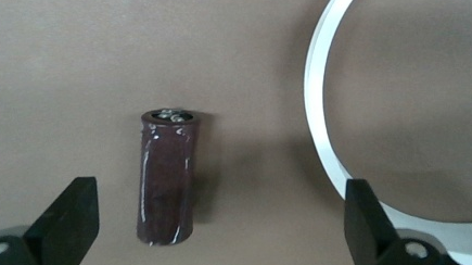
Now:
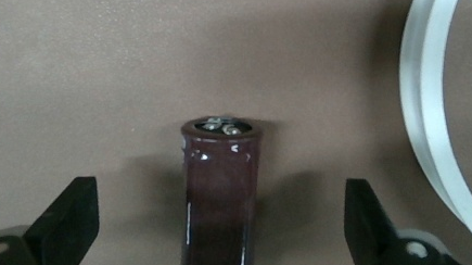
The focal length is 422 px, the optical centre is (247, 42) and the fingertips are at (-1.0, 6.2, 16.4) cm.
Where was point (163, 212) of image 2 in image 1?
[126, 177]
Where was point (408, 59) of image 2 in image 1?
[306, 73]
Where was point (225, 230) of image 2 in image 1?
[169, 191]
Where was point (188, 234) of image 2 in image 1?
[142, 193]
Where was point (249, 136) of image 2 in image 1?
[189, 123]
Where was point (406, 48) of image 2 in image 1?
[307, 65]
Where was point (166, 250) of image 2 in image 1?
[130, 208]
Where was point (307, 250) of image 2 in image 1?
[233, 209]
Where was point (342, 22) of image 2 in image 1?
[263, 42]
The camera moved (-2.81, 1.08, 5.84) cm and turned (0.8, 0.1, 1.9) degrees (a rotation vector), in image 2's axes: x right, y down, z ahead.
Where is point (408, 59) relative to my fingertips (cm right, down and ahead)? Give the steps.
In image 1: (306, 73)
Lens distortion: small
Corrected for the turn = (306, 73) rotated by (-0.8, -0.1, -1.9) degrees = (306, 77)
Shift in x = 306 - 408 = -102 px
Pixels from centre = 306 - 247 = 59 px
Depth = (focal length * move right - pixels from centre * move ahead) / shift = (422 * (-2.81) - 59 * 5.84) / (-102) = (-1185.82 - 344.56) / (-102) = -1530.38 / (-102) = 15.0 cm
Right of the camera = (x - centre x) * depth / focal length = (408 - 247) * 15.0 / 422 = 5.7 cm
Down from the camera = (y - centre y) * depth / focal length = (59 - 42) * 15.0 / 422 = 0.6 cm
Offset = (right, down, depth) - fingertips = (5.7, 0.6, 15.0) - (-1.0, 6.2, 16.4) = (6.7, -5.6, -1.4) cm
Between the fingers? no
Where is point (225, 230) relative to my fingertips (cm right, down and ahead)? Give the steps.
In image 1: (169, 191)
Lens distortion: small
Corrected for the turn = (169, 191) rotated by (-0.8, -0.1, -1.9) degrees = (173, 200)
Shift in x = 173 - 225 = -52 px
Pixels from centre = 173 - 247 = -74 px
Depth = (focal length * move right - pixels from centre * move ahead) / shift = (422 * (-2.81) - (-74) * 5.84) / (-52) = (-1185.82 - (-432.16)) / (-52) = -753.66 / (-52) = 14.5 cm
Right of the camera = (x - centre x) * depth / focal length = (225 - 247) * 14.5 / 422 = -0.8 cm
Down from the camera = (y - centre y) * depth / focal length = (230 - 42) * 14.5 / 422 = 6.5 cm
Offset = (right, down, depth) - fingertips = (-0.8, 6.5, 14.5) - (-1.0, 6.2, 16.4) = (0.2, 0.3, -1.9) cm
Between the fingers? yes
